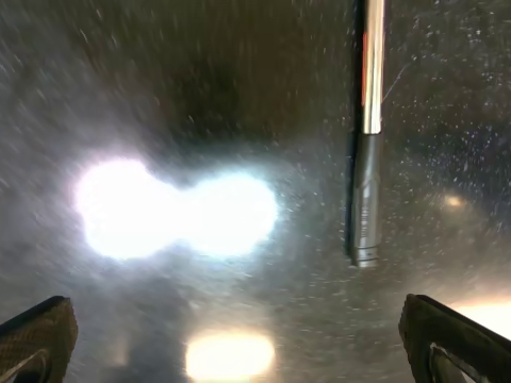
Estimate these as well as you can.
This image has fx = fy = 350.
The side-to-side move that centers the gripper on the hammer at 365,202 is 2.8in right.
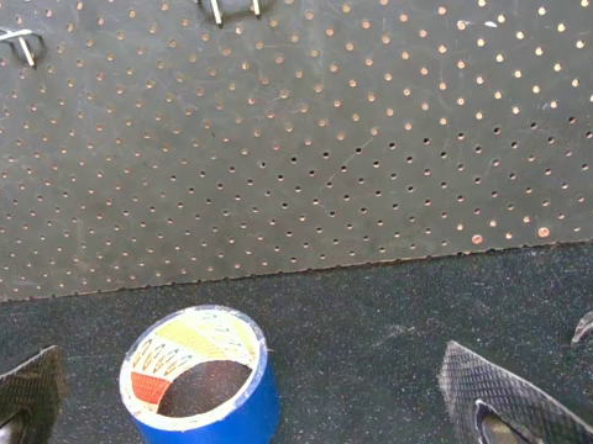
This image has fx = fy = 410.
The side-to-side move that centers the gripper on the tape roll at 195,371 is 1.7in left.
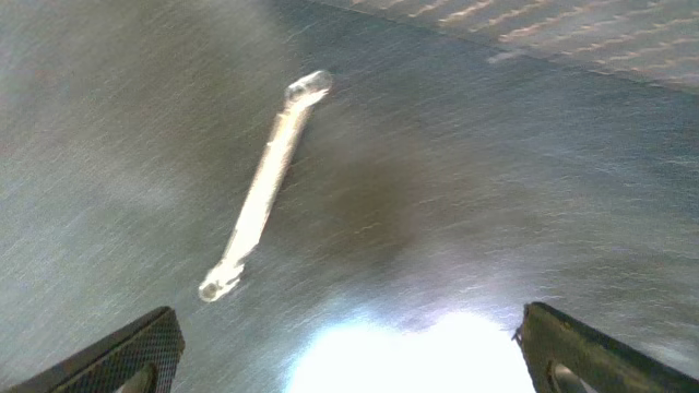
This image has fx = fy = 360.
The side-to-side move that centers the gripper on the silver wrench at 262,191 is 3.2in left.
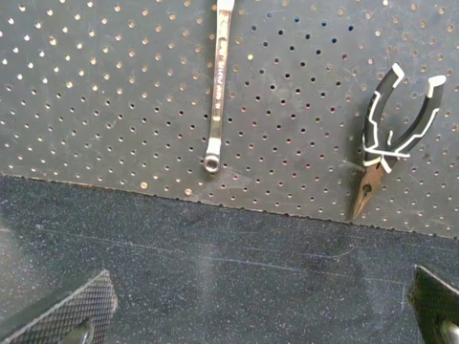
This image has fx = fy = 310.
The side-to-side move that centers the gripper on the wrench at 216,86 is 2.1in left.
